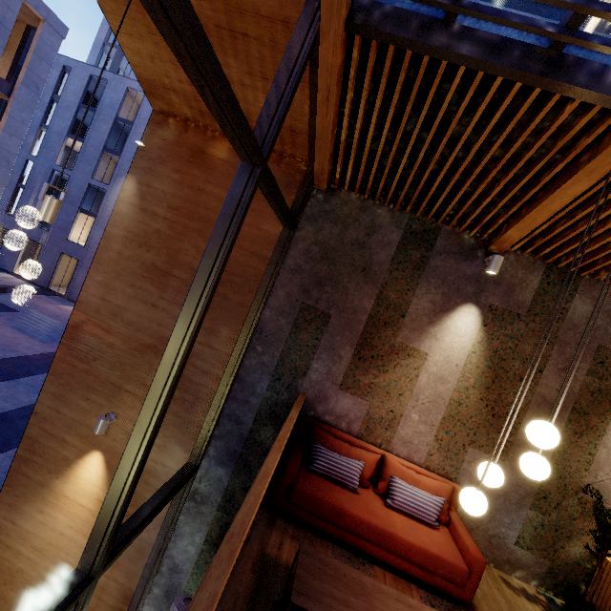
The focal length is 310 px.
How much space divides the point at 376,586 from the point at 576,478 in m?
3.37

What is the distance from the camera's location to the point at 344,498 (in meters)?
3.56

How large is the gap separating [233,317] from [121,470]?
8.11 feet

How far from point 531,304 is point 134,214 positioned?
6.20m

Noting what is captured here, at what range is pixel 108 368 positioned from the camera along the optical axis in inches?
195

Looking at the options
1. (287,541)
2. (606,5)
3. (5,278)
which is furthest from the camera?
(5,278)

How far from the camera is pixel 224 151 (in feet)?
16.0

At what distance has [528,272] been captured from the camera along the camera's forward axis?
4.30 metres

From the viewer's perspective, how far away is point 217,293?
15.8 ft

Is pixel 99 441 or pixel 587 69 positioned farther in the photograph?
pixel 99 441

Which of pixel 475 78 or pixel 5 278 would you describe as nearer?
pixel 475 78

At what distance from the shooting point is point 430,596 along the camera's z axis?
3.28 m

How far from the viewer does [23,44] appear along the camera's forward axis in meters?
15.6

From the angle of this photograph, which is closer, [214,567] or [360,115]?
[214,567]

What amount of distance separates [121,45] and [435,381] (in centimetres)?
633

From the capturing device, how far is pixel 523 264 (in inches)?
170

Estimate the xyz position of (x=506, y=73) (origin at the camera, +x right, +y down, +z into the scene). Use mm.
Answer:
(1650, -1908, 2508)

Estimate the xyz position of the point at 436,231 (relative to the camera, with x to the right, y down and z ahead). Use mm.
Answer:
(1917, -1080, 4461)

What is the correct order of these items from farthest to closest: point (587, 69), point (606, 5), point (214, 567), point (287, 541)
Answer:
1. point (287, 541)
2. point (587, 69)
3. point (606, 5)
4. point (214, 567)

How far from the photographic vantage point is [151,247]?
495 cm

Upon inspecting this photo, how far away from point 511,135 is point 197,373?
16.5ft

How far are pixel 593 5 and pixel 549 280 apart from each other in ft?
10.2

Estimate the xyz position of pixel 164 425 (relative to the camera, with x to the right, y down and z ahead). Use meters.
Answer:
(-2.23, 1.89, 4.83)
